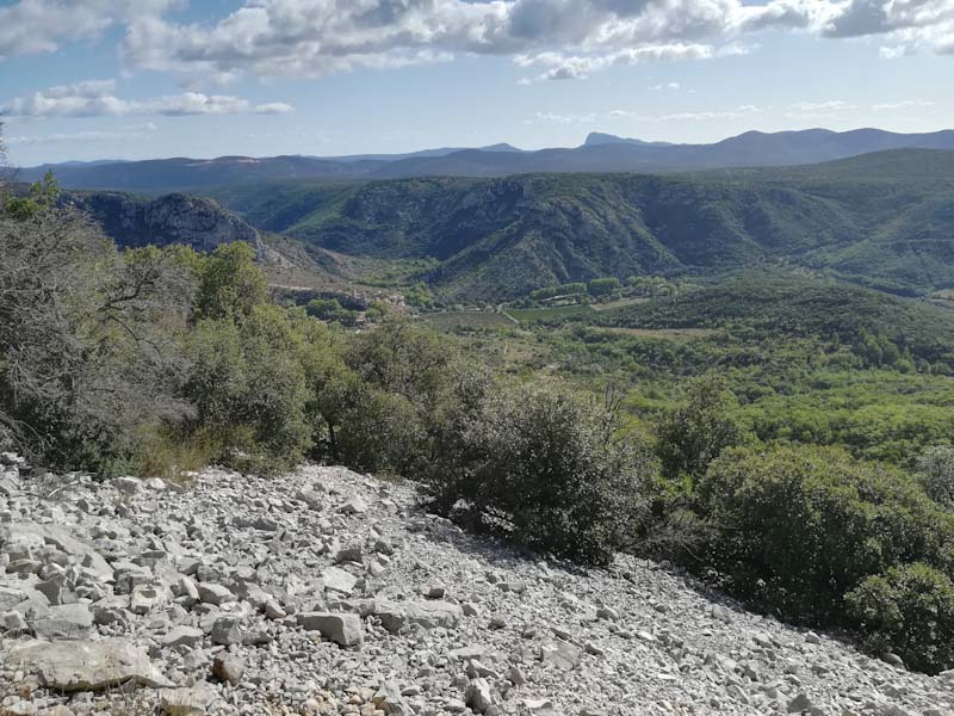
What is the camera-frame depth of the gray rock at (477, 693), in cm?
635.2
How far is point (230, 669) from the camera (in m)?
5.934
